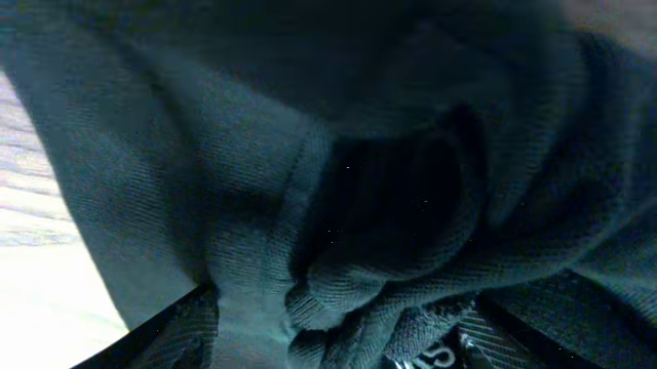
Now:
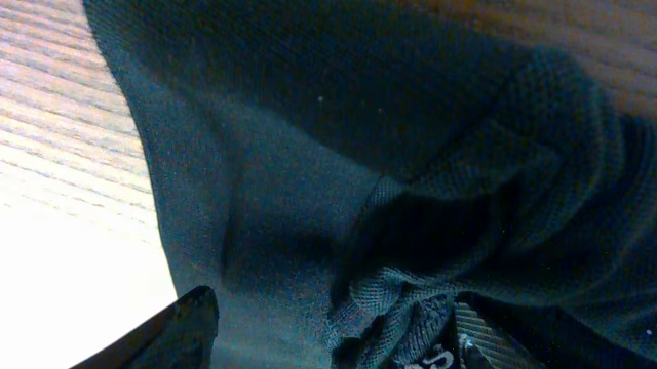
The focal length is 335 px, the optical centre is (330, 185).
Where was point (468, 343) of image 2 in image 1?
on the gripper
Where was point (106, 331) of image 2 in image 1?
out of view
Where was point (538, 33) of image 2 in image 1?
out of view
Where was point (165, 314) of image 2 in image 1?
on the gripper
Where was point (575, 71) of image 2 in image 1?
out of view
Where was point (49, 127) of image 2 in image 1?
out of view
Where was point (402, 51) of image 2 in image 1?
out of view
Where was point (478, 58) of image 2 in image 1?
out of view
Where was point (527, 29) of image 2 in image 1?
out of view
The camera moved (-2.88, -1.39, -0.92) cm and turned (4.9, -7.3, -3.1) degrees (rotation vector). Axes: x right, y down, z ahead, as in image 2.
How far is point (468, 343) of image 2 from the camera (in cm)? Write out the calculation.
Same point in image 1: it moves with the camera, so can't triangulate
Estimated depth ≈ 7.7 cm
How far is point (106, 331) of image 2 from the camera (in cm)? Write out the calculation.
Same point in image 1: out of view, so can't triangulate
Estimated depth ≈ 16.1 cm
